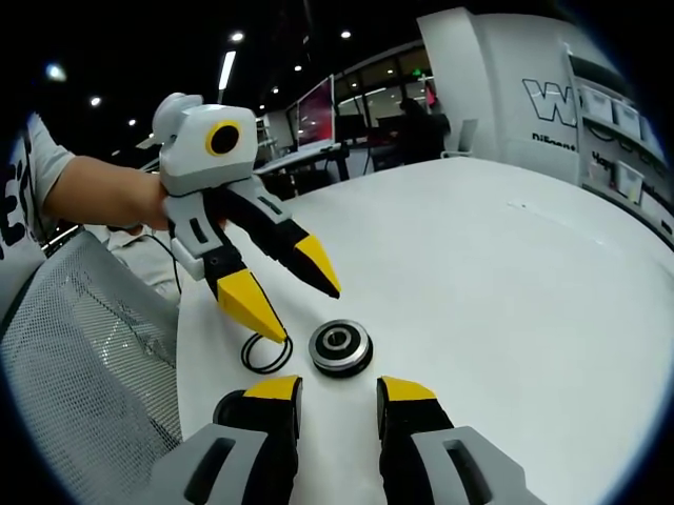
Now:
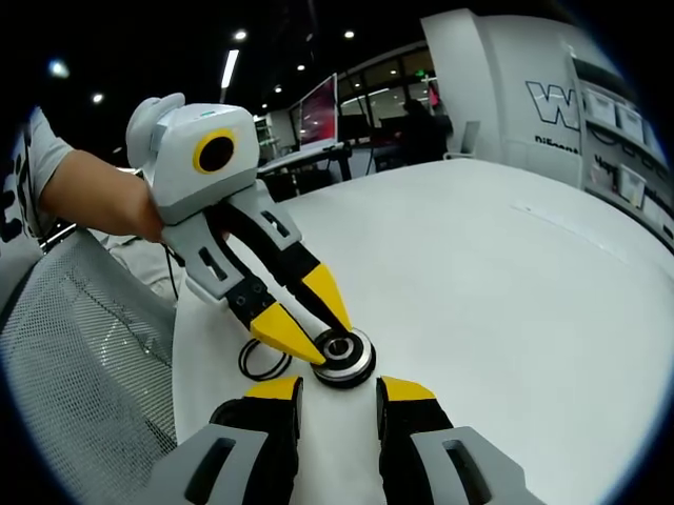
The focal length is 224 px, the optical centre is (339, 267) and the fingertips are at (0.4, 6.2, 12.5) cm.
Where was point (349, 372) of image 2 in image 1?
[346, 362]
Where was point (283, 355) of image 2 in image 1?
[284, 348]
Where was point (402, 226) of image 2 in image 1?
[400, 224]
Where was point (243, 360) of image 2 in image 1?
[246, 354]
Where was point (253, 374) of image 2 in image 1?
[255, 366]
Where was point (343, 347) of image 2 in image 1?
[341, 338]
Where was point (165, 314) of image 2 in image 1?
[169, 315]
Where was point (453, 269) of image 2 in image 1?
[449, 265]
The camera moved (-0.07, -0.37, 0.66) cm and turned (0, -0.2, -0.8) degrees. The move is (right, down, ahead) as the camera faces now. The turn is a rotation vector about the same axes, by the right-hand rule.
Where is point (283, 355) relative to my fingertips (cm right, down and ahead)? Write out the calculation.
Match in image 1: (284, 348)
Lens distortion: small
Without the rotation = (284, 348) rotated by (0, 0.2, 0.8) degrees = (284, 347)
Shift in y = 347 − 355 = -8 px, too small to triangulate
Estimated depth ≈ 15.8 cm
Right of the camera ≈ -4.2 cm
Down from the camera ≈ 6.7 cm
Offset = (right, down, depth) − fingertips = (-4.2, 6.7, 15.8) − (0.4, 6.2, 12.5) = (-4.6, 0.5, 3.3) cm
If I closed now, would that point be between the fingertips? no
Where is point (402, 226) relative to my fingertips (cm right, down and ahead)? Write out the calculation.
Match in image 1: (400, 224)
Lens distortion: small
Without the rotation = (400, 224) rotated by (0, 0.2, 0.8) degrees = (401, 225)
Shift in x = 401 − 402 = -1 px, too small to triangulate
Estimated depth ≈ 30.5 cm
Right of the camera ≈ 9.0 cm
Down from the camera ≈ -5.8 cm
Offset = (right, down, depth) − fingertips = (9.0, -5.8, 30.5) − (0.4, 6.2, 12.5) = (8.6, -12.0, 18.0) cm
If I closed now, would that point be between the fingertips? no
